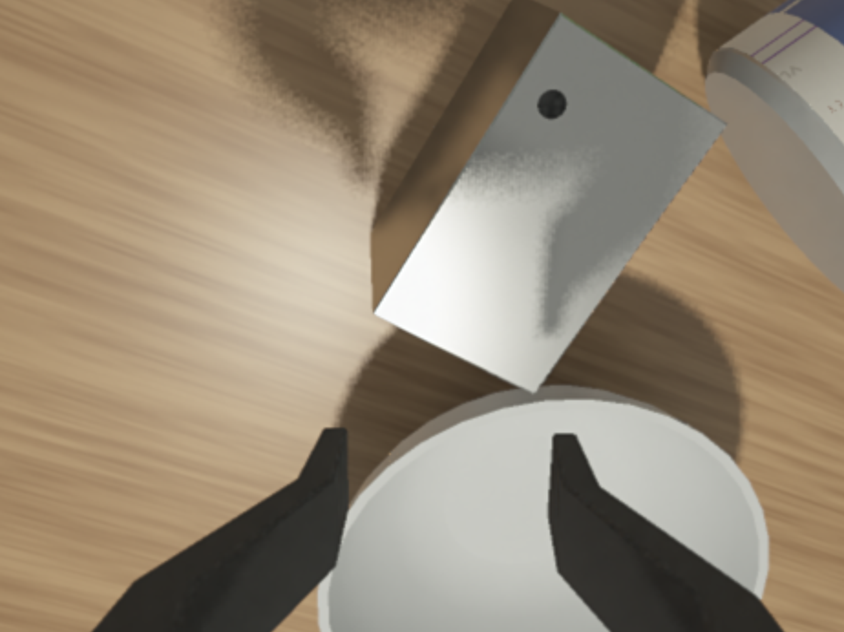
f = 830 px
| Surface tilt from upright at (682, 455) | 32 deg |
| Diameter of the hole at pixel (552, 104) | 0.3 inches |
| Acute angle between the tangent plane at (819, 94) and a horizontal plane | 50 deg |
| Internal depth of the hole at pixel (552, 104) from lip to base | 0.5 inches |
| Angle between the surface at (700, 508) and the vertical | 33 deg |
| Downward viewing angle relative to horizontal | 64 deg |
